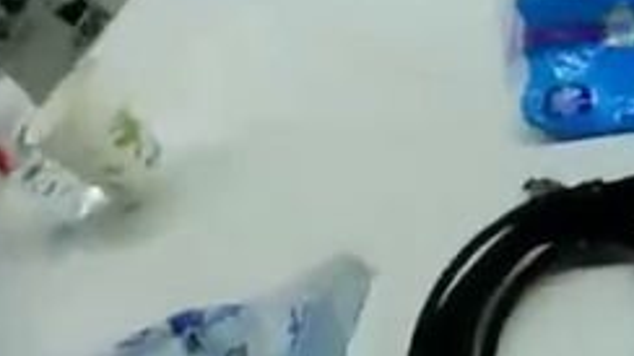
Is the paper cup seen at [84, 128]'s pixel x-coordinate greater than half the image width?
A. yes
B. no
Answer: B.
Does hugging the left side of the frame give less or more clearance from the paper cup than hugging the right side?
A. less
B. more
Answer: A.
